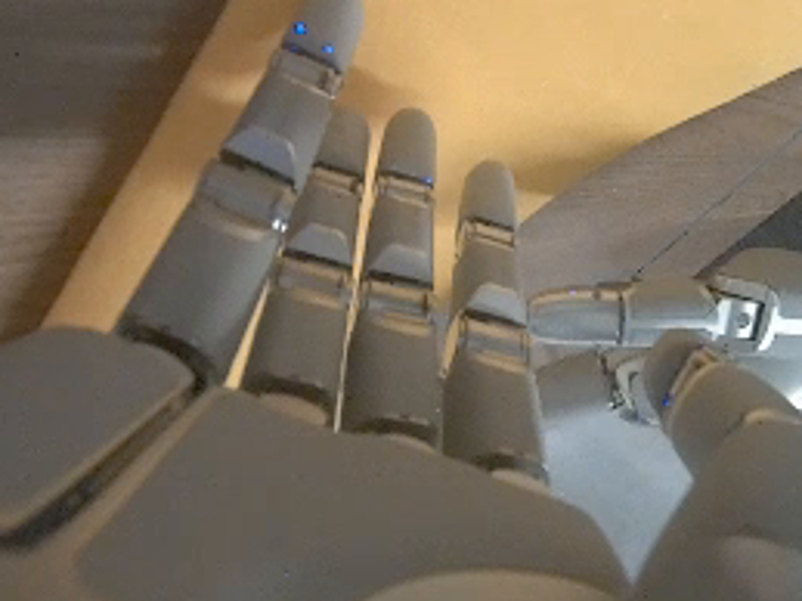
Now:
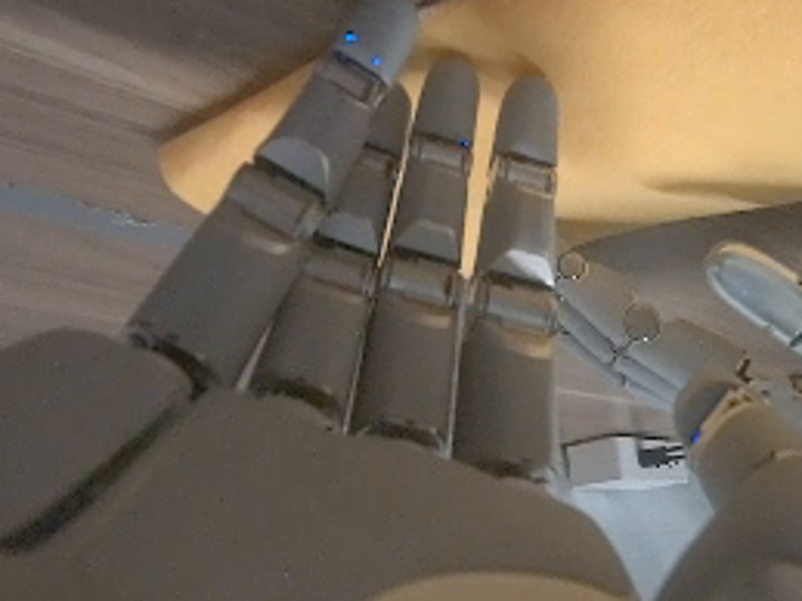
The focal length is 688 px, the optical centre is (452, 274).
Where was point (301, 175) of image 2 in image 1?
moved
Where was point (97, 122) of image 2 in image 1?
out of view
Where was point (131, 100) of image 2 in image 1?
out of view
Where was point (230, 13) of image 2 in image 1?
out of view
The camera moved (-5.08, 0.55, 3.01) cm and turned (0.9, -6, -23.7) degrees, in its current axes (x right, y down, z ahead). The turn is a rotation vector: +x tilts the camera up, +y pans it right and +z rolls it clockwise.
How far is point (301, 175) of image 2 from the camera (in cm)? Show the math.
Match in image 1: it moved, so can't triangulate
Depth by eye ≈ 10.9 cm
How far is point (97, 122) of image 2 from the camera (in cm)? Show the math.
Match in image 1: out of view, so can't triangulate
Depth by eye ≈ 18.3 cm
